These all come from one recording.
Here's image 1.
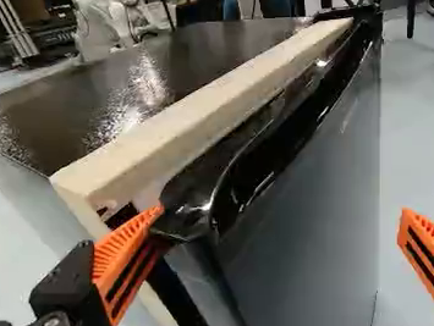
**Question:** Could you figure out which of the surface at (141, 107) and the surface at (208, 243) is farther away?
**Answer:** The surface at (141, 107)

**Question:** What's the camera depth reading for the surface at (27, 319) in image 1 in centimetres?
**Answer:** Around 120.3 centimetres

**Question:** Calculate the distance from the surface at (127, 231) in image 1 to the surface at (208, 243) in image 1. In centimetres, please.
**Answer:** Around 4.1 centimetres

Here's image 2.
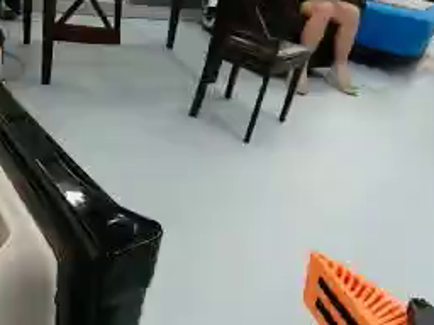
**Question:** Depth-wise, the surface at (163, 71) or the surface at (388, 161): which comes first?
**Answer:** The surface at (388, 161)

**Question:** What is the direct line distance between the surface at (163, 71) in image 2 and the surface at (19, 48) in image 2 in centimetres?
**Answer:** Around 99.1 centimetres

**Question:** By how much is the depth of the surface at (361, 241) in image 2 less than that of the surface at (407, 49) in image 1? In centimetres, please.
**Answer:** 66.9 centimetres

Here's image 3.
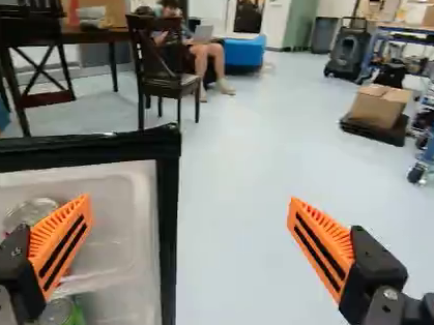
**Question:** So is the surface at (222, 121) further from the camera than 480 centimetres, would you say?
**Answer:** Nope

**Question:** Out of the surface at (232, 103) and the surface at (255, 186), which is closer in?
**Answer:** The surface at (255, 186)

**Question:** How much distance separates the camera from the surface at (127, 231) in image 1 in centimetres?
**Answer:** Around 16.5 centimetres

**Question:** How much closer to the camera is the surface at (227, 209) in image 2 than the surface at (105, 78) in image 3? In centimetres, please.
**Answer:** 179.3 centimetres

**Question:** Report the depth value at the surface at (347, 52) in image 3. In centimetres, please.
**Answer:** Around 411.1 centimetres

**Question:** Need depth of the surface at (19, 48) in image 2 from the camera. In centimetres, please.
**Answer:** Around 257.2 centimetres

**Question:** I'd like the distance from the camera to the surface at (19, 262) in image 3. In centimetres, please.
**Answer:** Around 10.8 centimetres

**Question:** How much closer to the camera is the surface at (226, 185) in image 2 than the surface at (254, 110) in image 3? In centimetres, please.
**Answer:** 99.4 centimetres

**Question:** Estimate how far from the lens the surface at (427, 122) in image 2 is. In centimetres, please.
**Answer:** Around 308.7 centimetres

